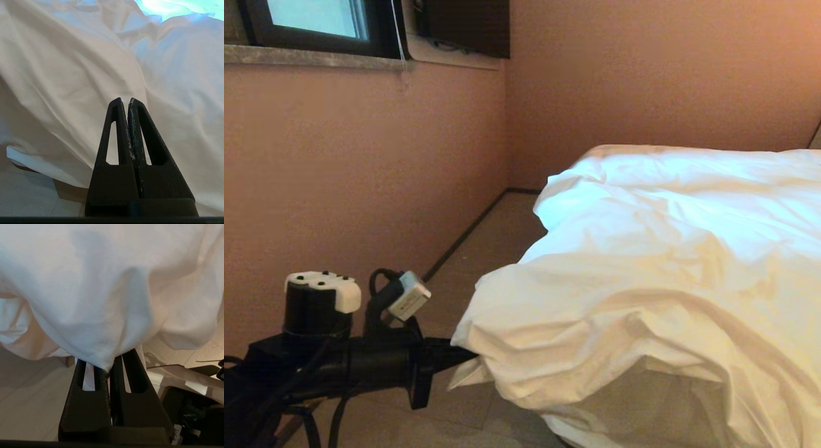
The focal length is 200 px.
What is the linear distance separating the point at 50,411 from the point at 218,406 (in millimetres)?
509

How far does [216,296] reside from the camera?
12.7cm

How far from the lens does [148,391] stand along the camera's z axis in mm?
87

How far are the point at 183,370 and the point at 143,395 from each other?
1.971 feet

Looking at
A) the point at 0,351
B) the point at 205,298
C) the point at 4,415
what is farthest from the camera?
the point at 0,351

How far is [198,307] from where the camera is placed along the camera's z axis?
0.411 ft

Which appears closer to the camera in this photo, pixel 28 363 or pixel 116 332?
pixel 116 332

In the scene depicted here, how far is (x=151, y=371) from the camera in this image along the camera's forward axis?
605mm

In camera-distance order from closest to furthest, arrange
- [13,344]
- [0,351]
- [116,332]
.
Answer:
[116,332] < [13,344] < [0,351]

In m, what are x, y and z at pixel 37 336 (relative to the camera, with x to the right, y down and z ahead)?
(-0.140, 0.001, 0.368)

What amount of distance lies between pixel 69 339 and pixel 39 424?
0.670m

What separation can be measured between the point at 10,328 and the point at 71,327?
0.835ft

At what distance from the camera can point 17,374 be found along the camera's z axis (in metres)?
0.726

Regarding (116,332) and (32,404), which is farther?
(32,404)

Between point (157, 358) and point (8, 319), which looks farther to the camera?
point (157, 358)

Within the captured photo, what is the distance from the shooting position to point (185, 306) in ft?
0.406

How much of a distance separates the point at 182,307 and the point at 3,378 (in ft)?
2.460

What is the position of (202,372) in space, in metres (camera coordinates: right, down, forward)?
(0.278, 0.114, 0.669)

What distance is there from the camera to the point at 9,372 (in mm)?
722

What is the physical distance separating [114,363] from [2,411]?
0.701 m

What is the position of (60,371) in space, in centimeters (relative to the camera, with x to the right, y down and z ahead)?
(-20.3, 13.8, 77.2)

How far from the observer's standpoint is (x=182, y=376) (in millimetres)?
618

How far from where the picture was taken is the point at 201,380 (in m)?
0.625
